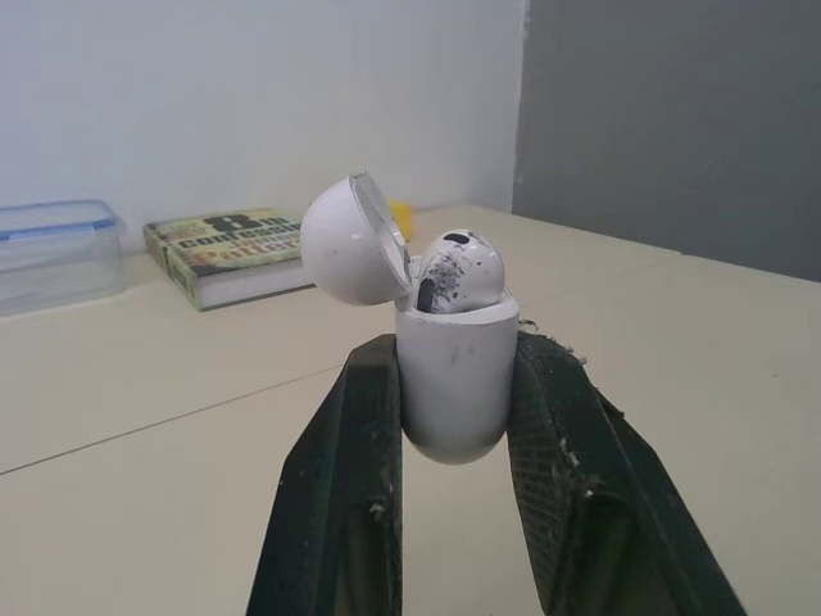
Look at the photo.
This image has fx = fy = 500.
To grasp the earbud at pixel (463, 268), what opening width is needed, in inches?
0.5 inches
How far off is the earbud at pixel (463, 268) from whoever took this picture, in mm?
77 millimeters
